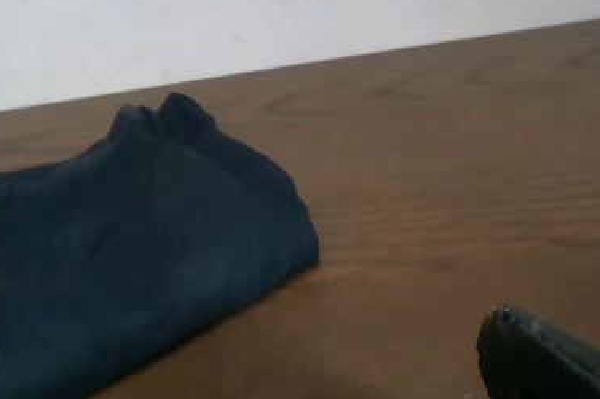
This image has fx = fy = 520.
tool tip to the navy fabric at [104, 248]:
0.241m
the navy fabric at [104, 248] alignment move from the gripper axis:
0.083m left; 0.122m down
